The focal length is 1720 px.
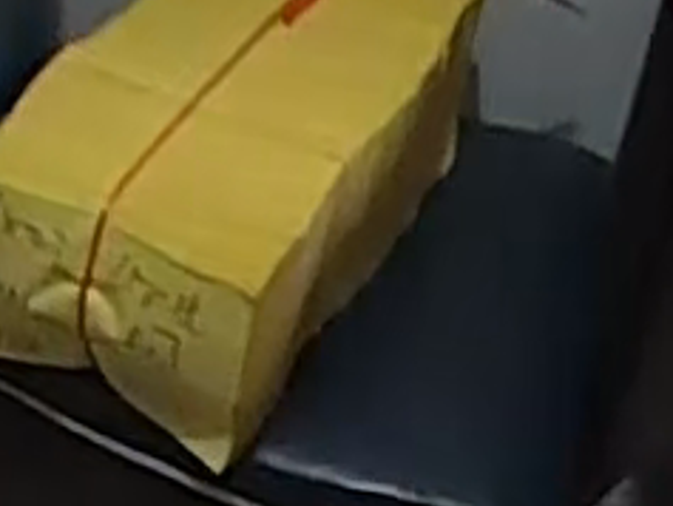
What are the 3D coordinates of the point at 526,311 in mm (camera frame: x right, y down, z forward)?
(169, 53, 1574)

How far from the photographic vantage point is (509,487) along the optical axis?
1763 millimetres

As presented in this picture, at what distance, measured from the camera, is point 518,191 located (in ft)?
4.803

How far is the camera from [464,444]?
1708mm

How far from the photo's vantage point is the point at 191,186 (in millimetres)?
1246

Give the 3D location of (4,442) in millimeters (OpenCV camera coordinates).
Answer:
(-297, 169, 1515)

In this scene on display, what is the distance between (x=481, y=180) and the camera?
4.756 feet

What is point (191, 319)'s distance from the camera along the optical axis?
3.682 ft

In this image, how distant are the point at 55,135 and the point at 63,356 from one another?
0.537 feet

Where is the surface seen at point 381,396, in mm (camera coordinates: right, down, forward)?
(43, 138, 1659)

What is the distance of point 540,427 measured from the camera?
5.584 ft

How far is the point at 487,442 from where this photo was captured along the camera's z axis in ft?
5.621

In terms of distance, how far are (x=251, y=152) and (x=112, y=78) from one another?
0.115 meters

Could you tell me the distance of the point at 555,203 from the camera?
4.835 feet
